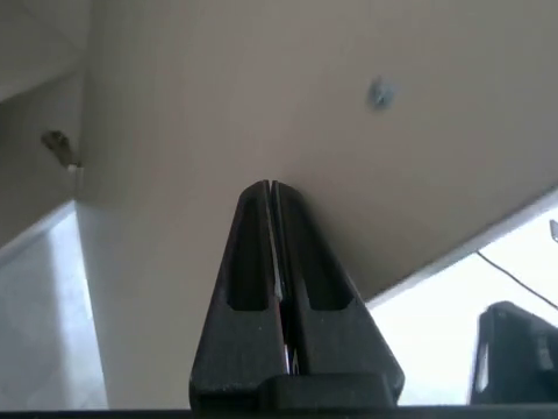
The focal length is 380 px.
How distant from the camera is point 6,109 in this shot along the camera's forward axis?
1.779 feet

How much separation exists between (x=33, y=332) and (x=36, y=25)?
1.545ft

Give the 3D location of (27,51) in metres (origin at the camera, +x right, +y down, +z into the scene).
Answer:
(-0.274, -0.173, 0.385)

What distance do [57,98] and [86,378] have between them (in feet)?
1.458

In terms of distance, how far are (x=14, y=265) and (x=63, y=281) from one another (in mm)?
87

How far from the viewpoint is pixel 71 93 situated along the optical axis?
0.476 meters

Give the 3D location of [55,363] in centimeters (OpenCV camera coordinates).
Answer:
(-36.5, 25.2, 57.6)

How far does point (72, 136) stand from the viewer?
529mm

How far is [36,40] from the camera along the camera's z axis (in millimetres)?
398

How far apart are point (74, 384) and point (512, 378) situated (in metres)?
0.599

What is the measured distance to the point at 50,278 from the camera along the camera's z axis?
2.095ft

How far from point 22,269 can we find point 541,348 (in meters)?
0.746

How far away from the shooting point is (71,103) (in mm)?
486

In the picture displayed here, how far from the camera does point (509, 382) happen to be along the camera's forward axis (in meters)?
0.357

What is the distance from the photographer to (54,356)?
1.907ft

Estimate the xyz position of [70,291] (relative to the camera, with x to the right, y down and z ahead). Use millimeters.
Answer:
(-377, 148, 644)

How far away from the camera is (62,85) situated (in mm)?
472
